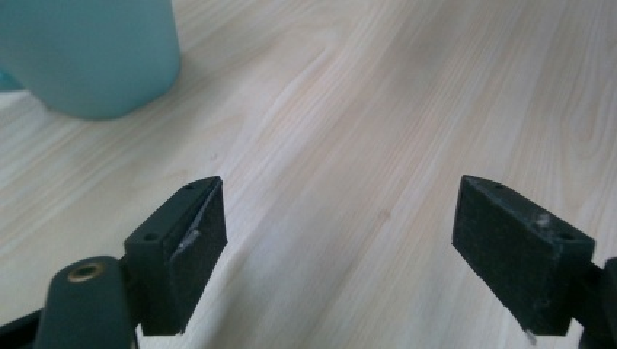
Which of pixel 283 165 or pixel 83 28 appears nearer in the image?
pixel 83 28

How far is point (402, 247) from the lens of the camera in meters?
0.14

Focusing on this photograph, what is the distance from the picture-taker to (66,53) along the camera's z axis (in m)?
0.12

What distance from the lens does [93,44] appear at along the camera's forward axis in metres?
0.12

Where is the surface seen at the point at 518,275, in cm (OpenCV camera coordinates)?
(4.9, 2.4, 7.3)

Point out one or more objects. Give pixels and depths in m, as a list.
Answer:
- mug [88,50]: 0.119 m

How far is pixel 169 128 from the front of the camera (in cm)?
15.4

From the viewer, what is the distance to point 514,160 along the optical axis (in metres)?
0.17

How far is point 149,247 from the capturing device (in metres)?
0.06

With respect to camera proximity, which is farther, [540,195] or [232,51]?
[232,51]

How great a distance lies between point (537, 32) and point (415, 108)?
0.439 feet

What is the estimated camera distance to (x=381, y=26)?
0.688 ft

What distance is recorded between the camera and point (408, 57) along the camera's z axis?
19.8cm

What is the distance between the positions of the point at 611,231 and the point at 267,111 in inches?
7.21

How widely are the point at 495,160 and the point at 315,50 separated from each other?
0.394 feet

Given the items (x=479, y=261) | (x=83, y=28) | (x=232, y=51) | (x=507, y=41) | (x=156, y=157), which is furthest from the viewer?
(x=507, y=41)

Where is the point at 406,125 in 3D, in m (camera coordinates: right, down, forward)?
(0.055, -0.026, 0.172)

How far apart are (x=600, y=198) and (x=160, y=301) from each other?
20.9 centimetres
